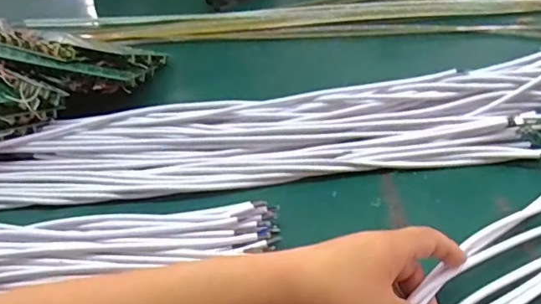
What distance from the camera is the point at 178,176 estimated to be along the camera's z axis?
0.531m

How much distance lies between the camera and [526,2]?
2.422ft

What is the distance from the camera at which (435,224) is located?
0.438 m

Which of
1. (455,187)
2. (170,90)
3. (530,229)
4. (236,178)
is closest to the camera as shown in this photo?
(530,229)

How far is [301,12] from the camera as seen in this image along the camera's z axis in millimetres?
797

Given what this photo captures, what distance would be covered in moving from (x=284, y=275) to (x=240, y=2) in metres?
0.687

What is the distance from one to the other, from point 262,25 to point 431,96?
33.5cm

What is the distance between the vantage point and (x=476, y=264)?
0.378 meters

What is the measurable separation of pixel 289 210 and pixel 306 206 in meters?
0.017

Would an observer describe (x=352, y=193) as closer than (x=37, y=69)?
Yes

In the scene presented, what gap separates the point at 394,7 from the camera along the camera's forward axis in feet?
2.497

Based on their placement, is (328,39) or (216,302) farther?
(328,39)

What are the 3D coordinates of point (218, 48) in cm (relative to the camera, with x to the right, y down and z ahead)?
(-7.7, -15.5, 73.7)

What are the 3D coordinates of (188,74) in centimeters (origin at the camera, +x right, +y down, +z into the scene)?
(-11.9, -11.4, 71.9)

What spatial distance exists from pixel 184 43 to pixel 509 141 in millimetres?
489

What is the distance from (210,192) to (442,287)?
9.79 inches

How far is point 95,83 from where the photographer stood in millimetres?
638

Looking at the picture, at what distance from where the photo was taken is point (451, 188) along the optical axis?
1.532 ft

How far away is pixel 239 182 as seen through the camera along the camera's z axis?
1.694 feet

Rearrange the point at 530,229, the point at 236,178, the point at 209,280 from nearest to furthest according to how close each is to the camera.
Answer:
the point at 209,280 < the point at 530,229 < the point at 236,178

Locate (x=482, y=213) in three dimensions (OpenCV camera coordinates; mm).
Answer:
(192, 56, 441)

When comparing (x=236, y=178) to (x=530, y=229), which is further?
(x=236, y=178)

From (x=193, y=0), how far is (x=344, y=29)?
0.484m
